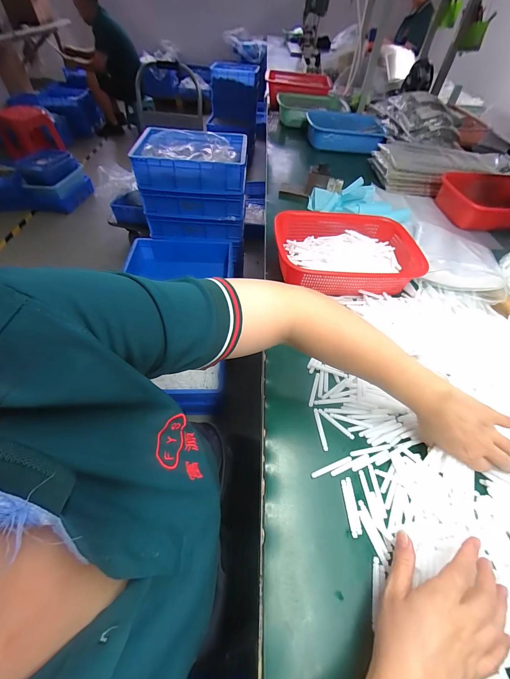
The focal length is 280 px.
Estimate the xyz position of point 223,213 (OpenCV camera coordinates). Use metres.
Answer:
(-0.125, -0.501, 1.109)

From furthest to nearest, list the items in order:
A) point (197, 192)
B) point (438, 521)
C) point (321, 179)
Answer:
point (197, 192)
point (321, 179)
point (438, 521)

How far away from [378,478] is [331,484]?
62 mm

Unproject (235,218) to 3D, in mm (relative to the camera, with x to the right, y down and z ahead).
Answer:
(-79, -489, 1129)

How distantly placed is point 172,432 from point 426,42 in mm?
2062

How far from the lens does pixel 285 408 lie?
404mm

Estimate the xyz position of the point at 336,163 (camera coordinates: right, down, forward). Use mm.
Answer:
(299, -649, 1027)

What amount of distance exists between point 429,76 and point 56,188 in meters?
2.10

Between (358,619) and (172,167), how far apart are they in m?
1.20

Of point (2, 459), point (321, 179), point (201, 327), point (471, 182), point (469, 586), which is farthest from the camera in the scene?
point (471, 182)

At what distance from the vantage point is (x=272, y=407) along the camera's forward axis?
0.40 meters

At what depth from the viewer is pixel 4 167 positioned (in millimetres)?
1732

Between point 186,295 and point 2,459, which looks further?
point 186,295

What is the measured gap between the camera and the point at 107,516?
0.19 metres

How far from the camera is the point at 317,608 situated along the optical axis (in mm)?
278

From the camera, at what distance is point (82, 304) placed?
0.603 ft

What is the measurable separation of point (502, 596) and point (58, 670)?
0.37 meters

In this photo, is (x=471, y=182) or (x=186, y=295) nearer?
(x=186, y=295)

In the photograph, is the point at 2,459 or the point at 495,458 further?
the point at 495,458

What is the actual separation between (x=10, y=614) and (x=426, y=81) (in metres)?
1.93

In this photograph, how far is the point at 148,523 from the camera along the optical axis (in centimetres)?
21.5

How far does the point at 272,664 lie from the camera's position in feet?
0.82

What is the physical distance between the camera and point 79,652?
0.15m
